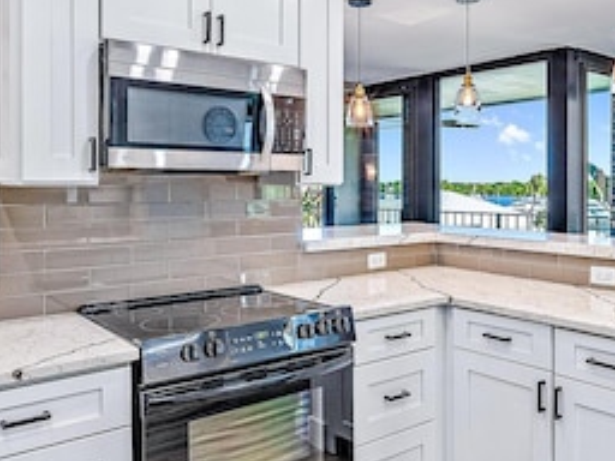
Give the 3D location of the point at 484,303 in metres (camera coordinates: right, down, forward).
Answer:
(0.70, 0.28, 2.55)

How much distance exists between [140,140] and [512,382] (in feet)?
5.35

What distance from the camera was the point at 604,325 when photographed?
2147 millimetres

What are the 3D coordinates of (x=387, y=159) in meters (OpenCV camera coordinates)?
(0.86, -0.75, 6.84)

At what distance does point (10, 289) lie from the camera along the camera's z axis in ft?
7.90

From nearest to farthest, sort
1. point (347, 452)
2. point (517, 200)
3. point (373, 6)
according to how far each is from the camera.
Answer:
point (347, 452)
point (373, 6)
point (517, 200)

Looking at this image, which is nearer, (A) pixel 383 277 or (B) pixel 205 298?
(B) pixel 205 298

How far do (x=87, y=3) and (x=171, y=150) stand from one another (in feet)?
1.85

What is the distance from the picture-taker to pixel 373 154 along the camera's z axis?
23.0 feet

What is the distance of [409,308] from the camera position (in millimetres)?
2634

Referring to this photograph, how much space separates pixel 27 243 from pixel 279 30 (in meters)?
1.27

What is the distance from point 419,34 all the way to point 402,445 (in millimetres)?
3080

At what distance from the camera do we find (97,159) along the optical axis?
230 cm

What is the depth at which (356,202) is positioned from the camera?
23.5 ft

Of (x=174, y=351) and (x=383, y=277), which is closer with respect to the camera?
(x=174, y=351)

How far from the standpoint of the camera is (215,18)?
2484 mm

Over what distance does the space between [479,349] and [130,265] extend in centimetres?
142

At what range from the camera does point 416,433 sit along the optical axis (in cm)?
272

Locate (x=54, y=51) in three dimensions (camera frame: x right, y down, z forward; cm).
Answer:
(-83, -60, 220)

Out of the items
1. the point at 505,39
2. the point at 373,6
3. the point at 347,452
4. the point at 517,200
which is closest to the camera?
the point at 347,452

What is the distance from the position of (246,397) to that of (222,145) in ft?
3.07

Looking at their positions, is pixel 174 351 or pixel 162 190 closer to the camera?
pixel 174 351

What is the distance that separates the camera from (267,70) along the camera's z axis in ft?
8.47
